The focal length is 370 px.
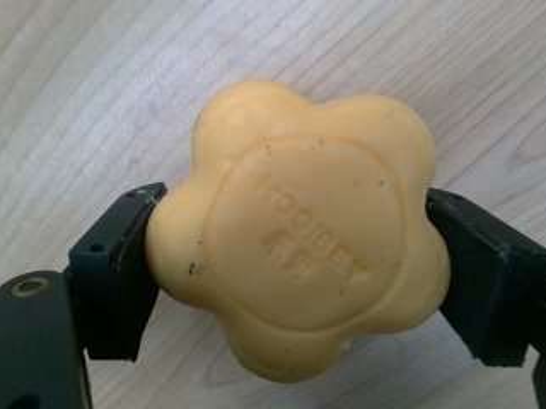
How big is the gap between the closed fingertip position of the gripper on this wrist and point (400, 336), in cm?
5.6

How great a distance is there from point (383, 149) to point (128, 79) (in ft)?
0.249

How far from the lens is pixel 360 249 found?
0.068 metres

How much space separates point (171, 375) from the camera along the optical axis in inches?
4.89

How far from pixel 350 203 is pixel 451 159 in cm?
5.9

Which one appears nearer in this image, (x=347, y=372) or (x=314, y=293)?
(x=314, y=293)

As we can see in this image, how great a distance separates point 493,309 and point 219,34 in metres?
0.093

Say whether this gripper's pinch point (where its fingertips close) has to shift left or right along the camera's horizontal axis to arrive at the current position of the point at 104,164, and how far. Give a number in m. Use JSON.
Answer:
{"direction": "left", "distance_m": 0.054}

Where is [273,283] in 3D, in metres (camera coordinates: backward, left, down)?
(-0.068, 0.000, 0.014)

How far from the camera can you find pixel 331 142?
66 millimetres

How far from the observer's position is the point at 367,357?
0.123 m

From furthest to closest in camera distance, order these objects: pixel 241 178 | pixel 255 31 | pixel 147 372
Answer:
pixel 147 372 > pixel 255 31 > pixel 241 178

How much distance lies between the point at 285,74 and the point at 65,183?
0.244 feet

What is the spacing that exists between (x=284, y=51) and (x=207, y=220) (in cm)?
6.0

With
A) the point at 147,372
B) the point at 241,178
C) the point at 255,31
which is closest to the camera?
the point at 241,178

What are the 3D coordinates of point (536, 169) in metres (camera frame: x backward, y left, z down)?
(-0.111, -0.076, -0.010)

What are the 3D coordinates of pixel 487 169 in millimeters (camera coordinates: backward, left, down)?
(-111, -62, -10)

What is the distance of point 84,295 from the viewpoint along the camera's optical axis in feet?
0.220

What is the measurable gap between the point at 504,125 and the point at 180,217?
0.095 meters

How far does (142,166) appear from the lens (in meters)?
0.110

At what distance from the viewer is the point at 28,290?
0.065 metres

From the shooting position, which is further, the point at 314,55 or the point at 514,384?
the point at 514,384

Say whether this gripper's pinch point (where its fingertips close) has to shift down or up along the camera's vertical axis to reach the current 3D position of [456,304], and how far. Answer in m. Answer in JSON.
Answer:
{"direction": "down", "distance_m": 0.019}

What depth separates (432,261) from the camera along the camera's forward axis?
0.248 ft

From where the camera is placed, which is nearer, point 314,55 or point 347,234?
point 347,234

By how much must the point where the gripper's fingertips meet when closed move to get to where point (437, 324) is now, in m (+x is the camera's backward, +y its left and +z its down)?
(-0.008, -0.049, 0.036)

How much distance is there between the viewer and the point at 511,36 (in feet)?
0.339
